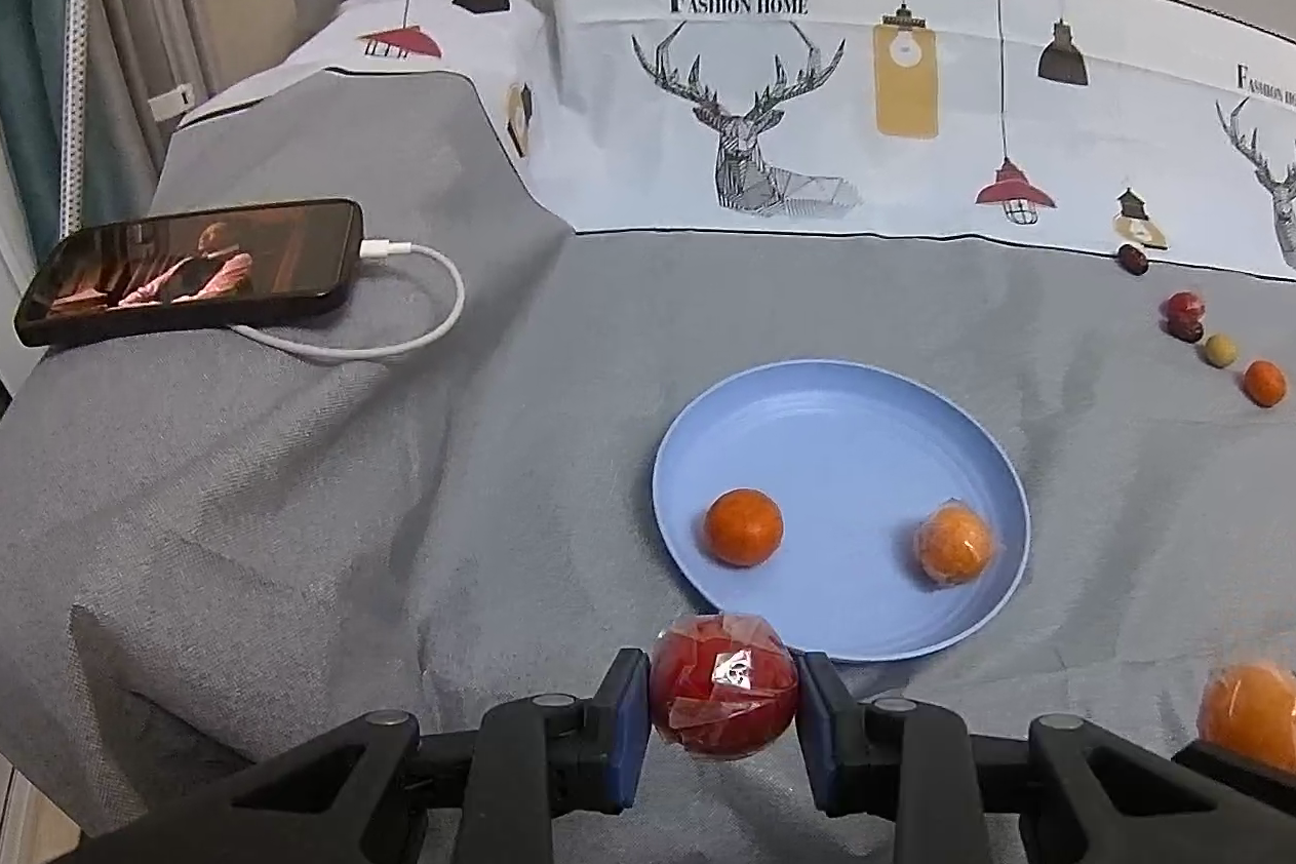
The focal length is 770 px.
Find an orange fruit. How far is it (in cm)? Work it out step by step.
Location: (745, 523)
Edges: (704, 527), (783, 527)
Span in the image = 783 - 704 = 79 px
Real span ≈ 3.9 cm
Distance = focal length * real span / span in the image = 770 * 3.9 / 79 = 38.0 cm
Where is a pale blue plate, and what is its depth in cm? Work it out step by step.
Location: (853, 449)
Edges: (672, 424), (1013, 592)
Span in the image = sqrt((1013 - 672)^2 + (592 - 424)^2) = 380 px
Real span ≈ 20.5 cm
Distance = focal length * real span / span in the image = 770 * 20.5 / 380 = 41.5 cm
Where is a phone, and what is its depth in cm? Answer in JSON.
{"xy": [243, 264], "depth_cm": 26.8}
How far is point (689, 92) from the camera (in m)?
0.633
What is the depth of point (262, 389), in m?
0.249
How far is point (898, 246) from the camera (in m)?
0.604
